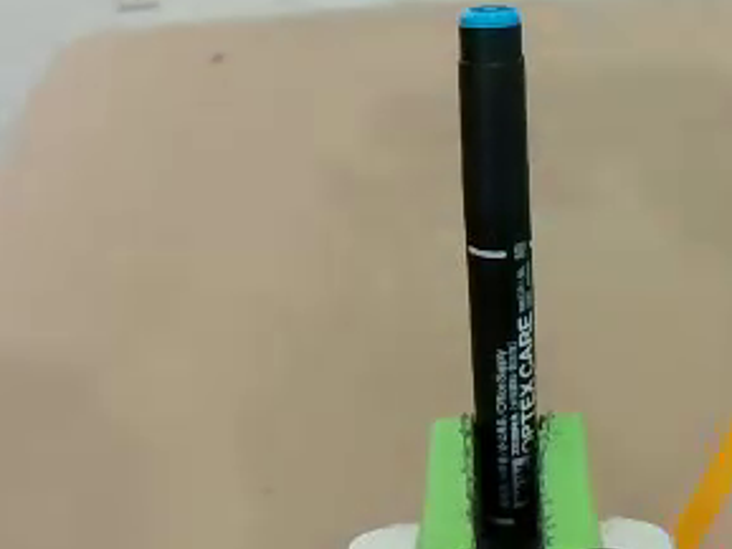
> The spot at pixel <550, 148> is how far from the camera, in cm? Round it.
Approximately 54 centimeters
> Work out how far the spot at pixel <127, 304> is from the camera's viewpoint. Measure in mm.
Approximately 463 millimeters
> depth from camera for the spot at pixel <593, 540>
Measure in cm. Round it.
Approximately 11 centimeters
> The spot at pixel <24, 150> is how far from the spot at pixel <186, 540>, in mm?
Approximately 337 millimeters
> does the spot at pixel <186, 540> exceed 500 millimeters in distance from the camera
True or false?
False
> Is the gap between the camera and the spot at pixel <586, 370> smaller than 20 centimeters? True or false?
False
